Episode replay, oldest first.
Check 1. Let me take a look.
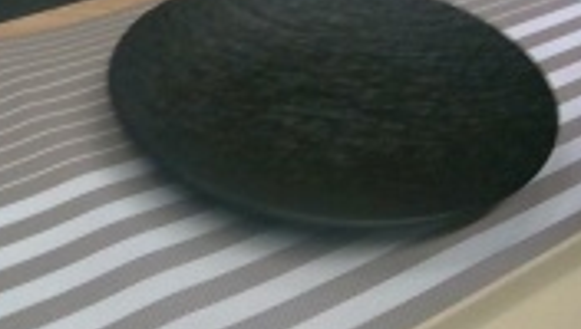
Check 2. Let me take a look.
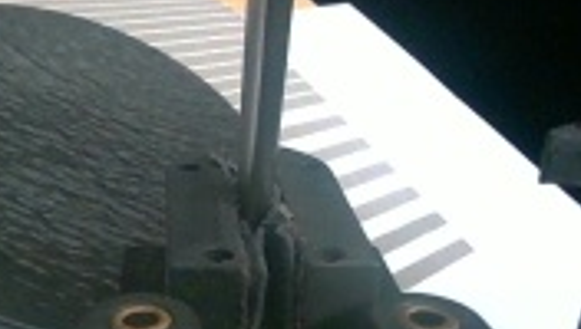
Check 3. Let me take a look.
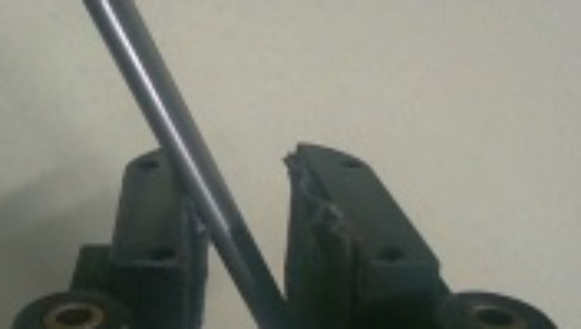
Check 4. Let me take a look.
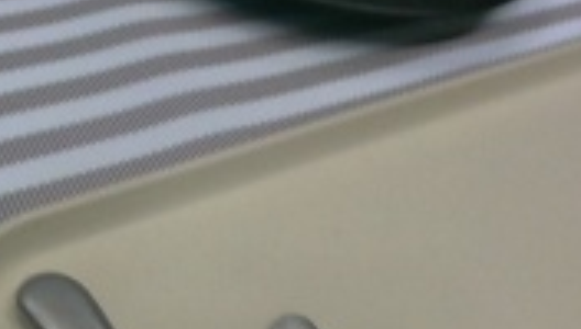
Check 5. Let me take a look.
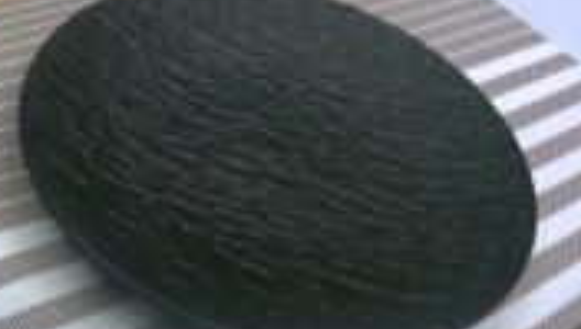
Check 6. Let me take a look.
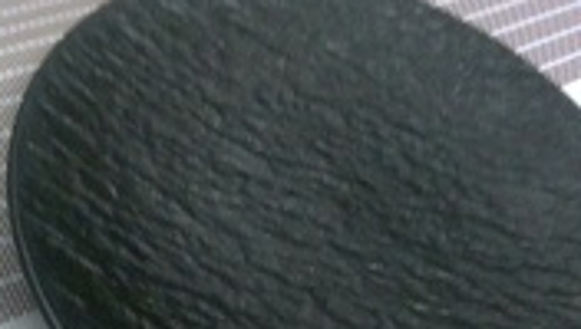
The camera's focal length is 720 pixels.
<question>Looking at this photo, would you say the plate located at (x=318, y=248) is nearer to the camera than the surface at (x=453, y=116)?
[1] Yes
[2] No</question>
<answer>[1] Yes</answer>
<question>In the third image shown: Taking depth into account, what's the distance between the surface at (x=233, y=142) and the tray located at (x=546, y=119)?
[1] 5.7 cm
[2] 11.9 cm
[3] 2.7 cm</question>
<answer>[2] 11.9 cm</answer>
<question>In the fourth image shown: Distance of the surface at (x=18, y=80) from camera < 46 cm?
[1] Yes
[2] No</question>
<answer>[1] Yes</answer>
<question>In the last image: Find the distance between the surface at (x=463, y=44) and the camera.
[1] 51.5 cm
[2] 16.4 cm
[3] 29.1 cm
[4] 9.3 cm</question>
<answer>[3] 29.1 cm</answer>
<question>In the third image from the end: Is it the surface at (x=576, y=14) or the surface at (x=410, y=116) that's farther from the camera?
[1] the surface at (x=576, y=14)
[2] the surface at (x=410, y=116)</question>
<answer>[1] the surface at (x=576, y=14)</answer>
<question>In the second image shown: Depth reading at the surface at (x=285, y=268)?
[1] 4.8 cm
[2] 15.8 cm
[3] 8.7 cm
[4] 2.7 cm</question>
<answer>[3] 8.7 cm</answer>
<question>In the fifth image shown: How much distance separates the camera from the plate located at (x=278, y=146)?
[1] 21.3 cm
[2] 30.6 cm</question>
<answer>[2] 30.6 cm</answer>
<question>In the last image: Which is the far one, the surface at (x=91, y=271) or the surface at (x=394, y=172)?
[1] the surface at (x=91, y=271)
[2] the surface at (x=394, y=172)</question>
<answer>[2] the surface at (x=394, y=172)</answer>
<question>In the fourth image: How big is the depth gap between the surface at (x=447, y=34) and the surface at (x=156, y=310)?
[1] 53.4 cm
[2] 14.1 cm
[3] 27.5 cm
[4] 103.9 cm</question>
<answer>[2] 14.1 cm</answer>
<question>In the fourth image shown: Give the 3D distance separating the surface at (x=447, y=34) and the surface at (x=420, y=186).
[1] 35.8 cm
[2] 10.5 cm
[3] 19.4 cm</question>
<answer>[2] 10.5 cm</answer>
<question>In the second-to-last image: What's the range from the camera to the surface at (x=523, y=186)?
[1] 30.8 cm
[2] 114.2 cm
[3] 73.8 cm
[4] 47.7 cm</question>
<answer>[1] 30.8 cm</answer>
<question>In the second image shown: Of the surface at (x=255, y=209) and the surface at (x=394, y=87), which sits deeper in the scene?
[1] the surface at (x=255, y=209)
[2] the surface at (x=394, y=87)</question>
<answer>[2] the surface at (x=394, y=87)</answer>
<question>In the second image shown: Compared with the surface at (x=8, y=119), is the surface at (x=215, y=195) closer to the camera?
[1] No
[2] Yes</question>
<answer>[2] Yes</answer>
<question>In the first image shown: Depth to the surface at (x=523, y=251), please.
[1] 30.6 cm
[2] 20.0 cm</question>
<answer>[1] 30.6 cm</answer>
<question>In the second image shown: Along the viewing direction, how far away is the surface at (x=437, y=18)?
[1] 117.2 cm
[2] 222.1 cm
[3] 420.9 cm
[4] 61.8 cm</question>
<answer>[1] 117.2 cm</answer>
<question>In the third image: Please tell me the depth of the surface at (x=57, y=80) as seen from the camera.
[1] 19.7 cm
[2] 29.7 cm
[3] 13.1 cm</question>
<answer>[3] 13.1 cm</answer>
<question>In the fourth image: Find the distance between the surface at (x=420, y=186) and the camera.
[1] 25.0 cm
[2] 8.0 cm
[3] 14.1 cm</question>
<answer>[1] 25.0 cm</answer>
